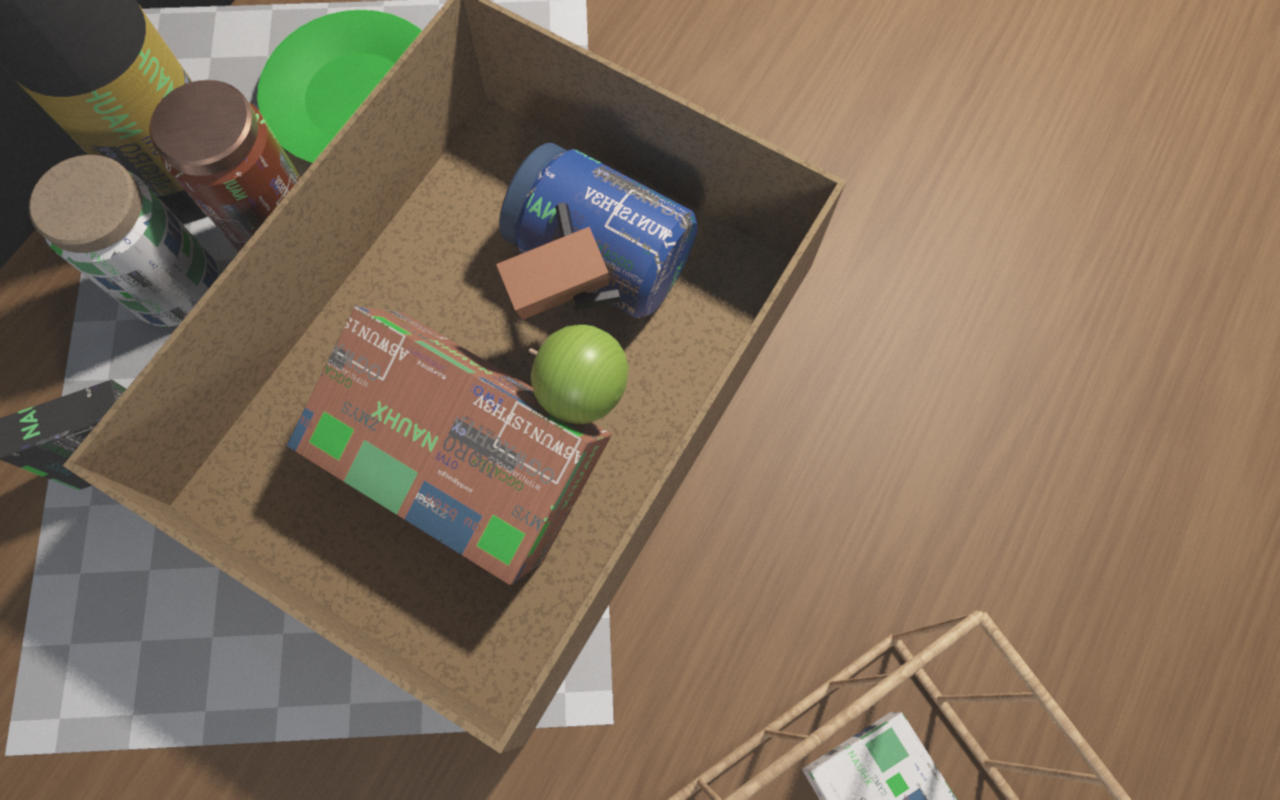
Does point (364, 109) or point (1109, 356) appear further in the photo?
point (1109, 356)

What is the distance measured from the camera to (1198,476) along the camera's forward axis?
0.654 meters

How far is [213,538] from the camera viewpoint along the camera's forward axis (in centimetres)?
60.1

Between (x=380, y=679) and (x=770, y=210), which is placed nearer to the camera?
(x=380, y=679)

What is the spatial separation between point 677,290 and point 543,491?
21.2 centimetres

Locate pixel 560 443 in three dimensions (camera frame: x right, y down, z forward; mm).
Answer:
(-48, 26, 554)

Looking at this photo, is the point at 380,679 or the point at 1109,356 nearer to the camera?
the point at 380,679

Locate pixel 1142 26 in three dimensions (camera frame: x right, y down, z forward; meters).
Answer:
(0.426, -0.316, 0.778)

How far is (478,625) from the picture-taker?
2.014 feet

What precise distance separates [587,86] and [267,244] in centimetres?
24.4

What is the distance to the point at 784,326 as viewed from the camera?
0.688 m

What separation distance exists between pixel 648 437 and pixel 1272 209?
1.729 ft

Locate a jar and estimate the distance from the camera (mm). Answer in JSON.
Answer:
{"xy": [122, 238], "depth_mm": 580}

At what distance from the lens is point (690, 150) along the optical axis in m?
0.650

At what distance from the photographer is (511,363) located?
2.208ft

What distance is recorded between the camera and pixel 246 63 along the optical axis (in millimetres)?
758

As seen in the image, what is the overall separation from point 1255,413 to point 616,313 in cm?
47.2

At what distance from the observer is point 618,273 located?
62.1 cm
